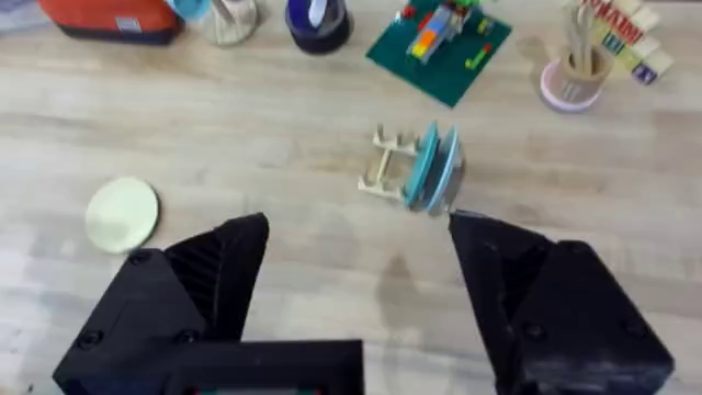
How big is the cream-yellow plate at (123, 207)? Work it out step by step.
Physical size: about 11.5 cm
Edge pixels: (109, 252), (134, 178)
Size in pixels = sqrt((134 - 109)^2 + (252 - 178)^2) = 78 px
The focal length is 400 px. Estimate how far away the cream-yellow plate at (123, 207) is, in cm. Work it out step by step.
Depth = focal length * physical size / size in pixels = 400 * 11.5 / 78 = 59.0 cm
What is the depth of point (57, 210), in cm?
62.3
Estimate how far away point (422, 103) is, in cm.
59.2
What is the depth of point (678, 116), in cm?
54.1
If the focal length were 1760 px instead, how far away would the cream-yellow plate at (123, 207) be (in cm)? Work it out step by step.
Depth = focal length * physical size / size in pixels = 1760 * 11.5 / 78 = 259.5 cm
